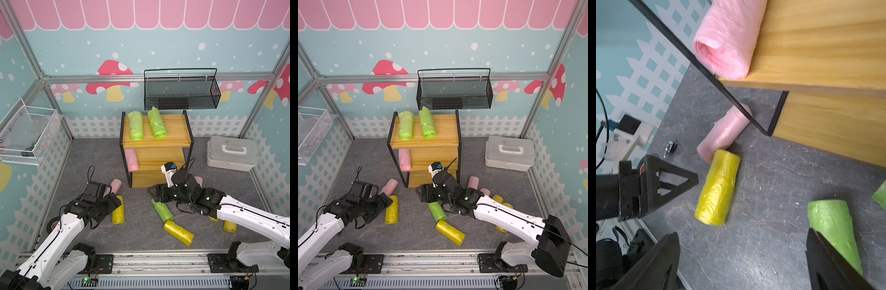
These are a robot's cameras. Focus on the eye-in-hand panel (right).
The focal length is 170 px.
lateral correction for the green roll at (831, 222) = Right 0.113m
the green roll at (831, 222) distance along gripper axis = 0.095m
